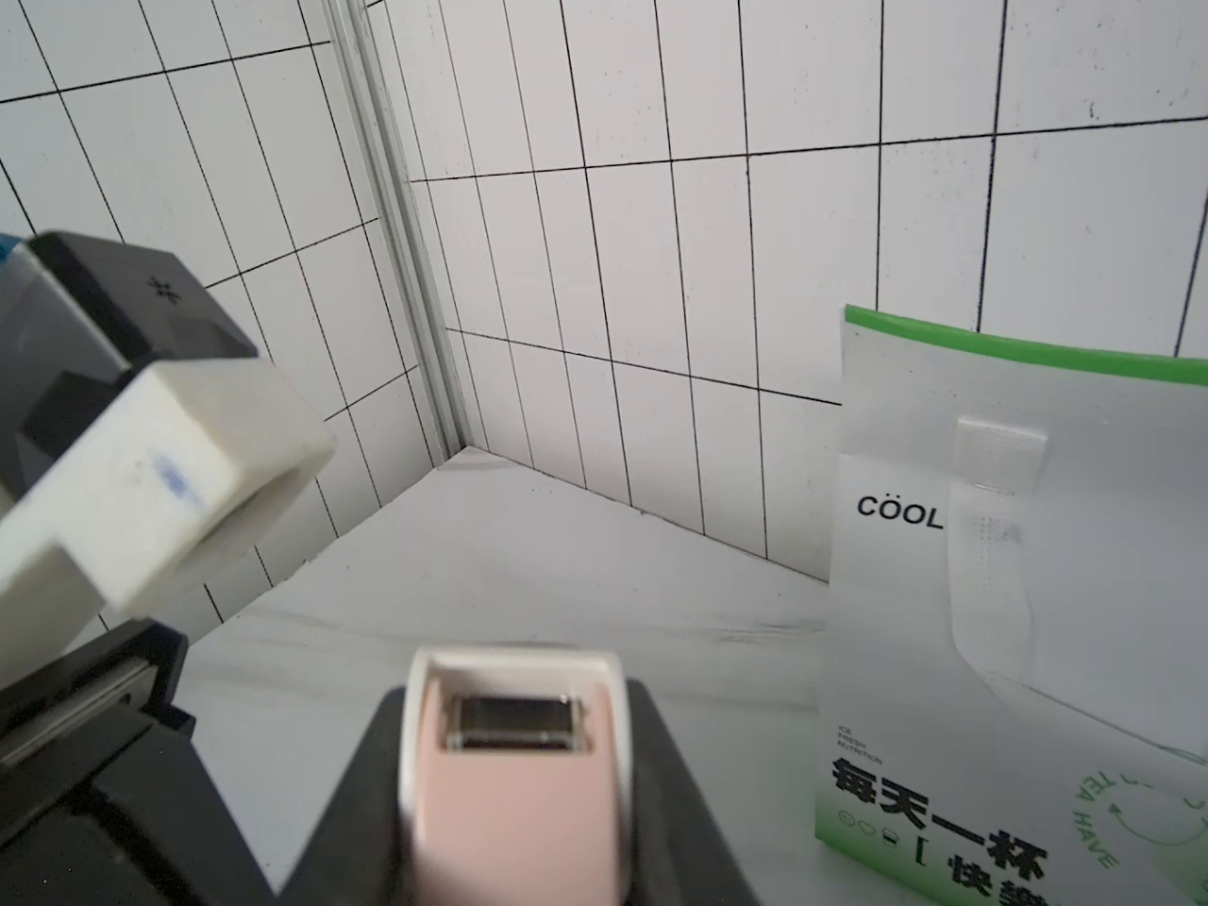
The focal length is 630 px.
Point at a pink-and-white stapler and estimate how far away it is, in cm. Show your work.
Position in the image: (512, 777)
Endpoints: (397, 787), (632, 787)
Size in pixels = 632 - 397 = 235 px
Physical size ≈ 2.9 cm
Distance = focal length × physical size / size in pixels = 630 × 2.9 / 235 = 7.8 cm
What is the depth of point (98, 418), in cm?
8.6
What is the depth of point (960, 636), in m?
0.259
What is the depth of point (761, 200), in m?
0.420
